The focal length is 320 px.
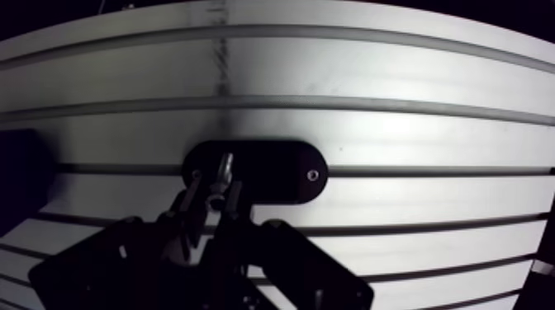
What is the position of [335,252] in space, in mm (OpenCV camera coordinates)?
(50, 73, 250)

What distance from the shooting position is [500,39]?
7.72 inches

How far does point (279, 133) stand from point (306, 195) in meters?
0.05

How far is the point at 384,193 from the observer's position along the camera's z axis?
0.23 meters

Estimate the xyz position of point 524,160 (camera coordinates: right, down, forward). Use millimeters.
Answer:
(231, -3, 224)

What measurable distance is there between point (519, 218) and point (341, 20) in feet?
0.85

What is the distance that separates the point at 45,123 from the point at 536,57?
438 millimetres

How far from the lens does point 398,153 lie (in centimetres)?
22.5

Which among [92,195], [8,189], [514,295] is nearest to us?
[8,189]

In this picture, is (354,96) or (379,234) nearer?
(354,96)

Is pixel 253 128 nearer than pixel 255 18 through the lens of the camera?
No

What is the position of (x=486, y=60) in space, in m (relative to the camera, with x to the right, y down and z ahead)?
(0.170, -0.083, 0.202)

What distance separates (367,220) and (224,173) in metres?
0.12

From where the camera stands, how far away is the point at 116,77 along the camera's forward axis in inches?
8.33

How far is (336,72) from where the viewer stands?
0.21 meters

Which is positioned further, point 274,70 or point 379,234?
point 379,234

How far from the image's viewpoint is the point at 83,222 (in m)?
0.25

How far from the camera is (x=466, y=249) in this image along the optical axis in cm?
25.0

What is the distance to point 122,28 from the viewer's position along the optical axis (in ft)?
0.66

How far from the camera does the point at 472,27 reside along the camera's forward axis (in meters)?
0.20

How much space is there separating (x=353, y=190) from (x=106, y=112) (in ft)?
0.67

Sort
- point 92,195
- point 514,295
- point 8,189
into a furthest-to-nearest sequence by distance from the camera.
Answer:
point 514,295 > point 92,195 > point 8,189

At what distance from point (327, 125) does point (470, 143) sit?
0.12 m
